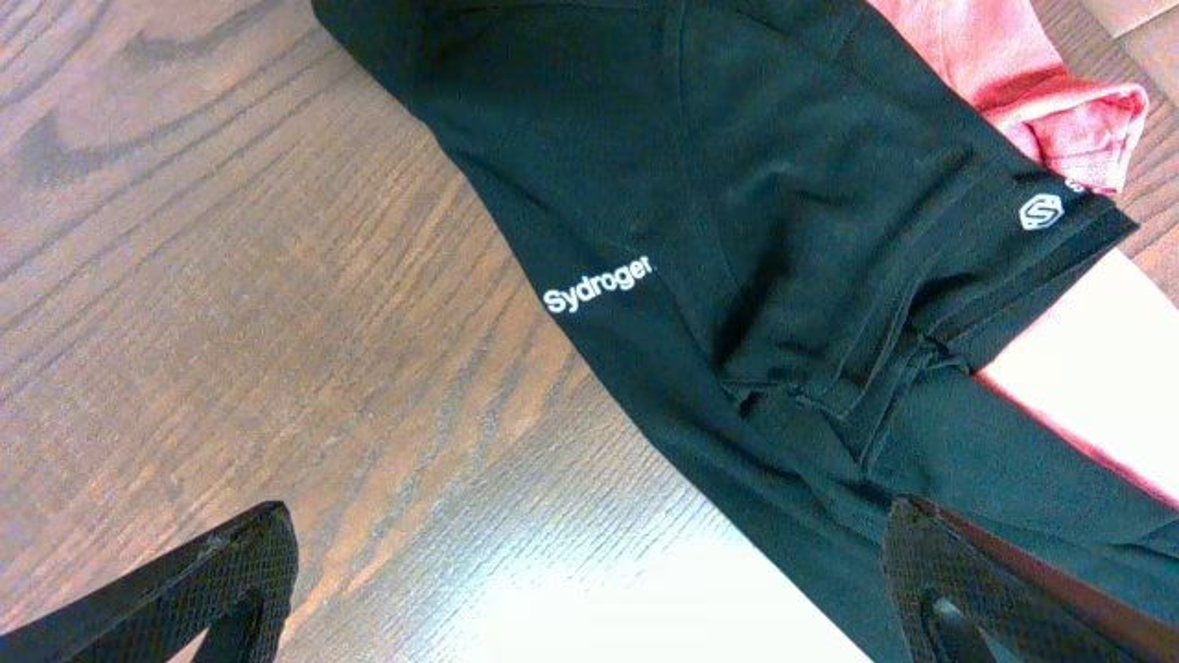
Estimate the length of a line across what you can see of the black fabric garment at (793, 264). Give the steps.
Actual size ~ 22.2 cm
Opposite edges: (637, 423), (956, 99)
Size in the image = sqrt((956 - 637)**2 + (423 - 99)**2) = 455 px
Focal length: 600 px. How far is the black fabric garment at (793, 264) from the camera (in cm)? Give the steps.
Depth = focal length * actual size / size in the image = 600 * 22.2 / 455 = 29.3 cm
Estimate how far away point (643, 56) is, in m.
0.295
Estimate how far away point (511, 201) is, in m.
0.304
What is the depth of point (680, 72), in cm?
29.5
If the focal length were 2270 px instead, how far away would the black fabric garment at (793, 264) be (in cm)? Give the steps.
Depth = focal length * actual size / size in the image = 2270 * 22.2 / 455 = 110.8 cm
